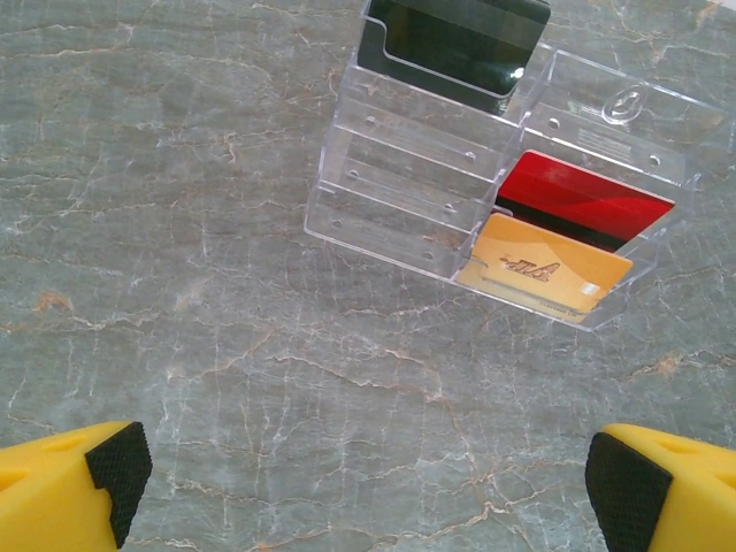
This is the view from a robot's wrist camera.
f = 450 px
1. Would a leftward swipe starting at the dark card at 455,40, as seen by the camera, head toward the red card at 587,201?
no
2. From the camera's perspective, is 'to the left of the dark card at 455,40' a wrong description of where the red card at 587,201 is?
yes
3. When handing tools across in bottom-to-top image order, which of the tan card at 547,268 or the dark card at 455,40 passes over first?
the tan card
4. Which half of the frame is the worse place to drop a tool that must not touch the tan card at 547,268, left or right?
right
